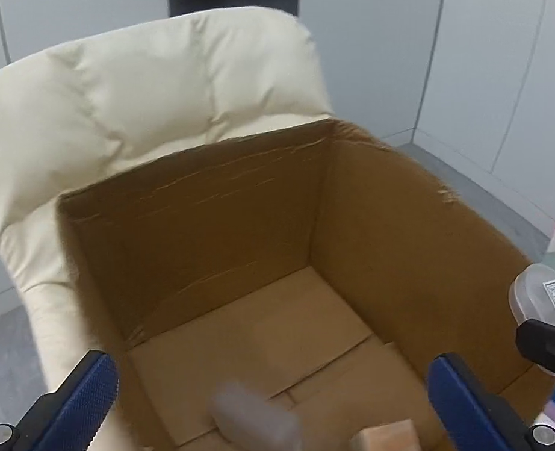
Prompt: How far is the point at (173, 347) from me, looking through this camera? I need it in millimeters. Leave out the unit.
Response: 383

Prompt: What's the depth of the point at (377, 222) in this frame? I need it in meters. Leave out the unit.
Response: 0.357

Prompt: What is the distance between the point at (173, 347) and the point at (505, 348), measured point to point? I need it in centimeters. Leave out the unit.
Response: 33.7

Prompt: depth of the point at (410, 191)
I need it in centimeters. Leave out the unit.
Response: 30.8

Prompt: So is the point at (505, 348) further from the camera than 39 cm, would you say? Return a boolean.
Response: False

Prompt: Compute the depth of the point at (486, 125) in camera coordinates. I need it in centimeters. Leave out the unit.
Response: 129.2

